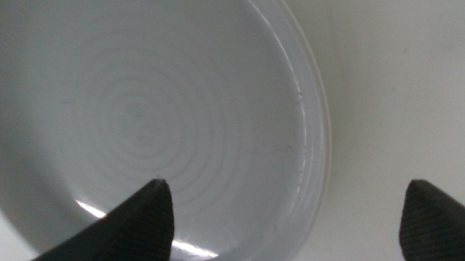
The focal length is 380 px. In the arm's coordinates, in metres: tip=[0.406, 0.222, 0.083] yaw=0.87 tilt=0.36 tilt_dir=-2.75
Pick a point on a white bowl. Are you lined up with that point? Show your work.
White bowl: at (159, 82)
Where the gripper would land: (327, 148)
Gap right in the image: about -0.085 m
Gap up in the image: about 0.030 m
Image right, in the arm's axes = (cos(yaw), sin(yaw)) = (cos(0.87), sin(0.87)) = (0.645, 0.764)
Image up, in the arm's axes = (-sin(yaw), cos(yaw)) = (-0.764, 0.645)
Move = gap right * image right + gap up * image up = -0.085 * (0.645, 0.764) + 0.030 * (-0.764, 0.645) = (-0.078, -0.046) m
Target = tip + move = (0.406, 0.222) + (-0.078, -0.046) = (0.328, 0.176) m
Length of the move = sqrt((-0.078)^2 + (-0.046)^2) = 0.091 m
Lined up (within 0.02 m)? 0.091 >= 0.02, so no
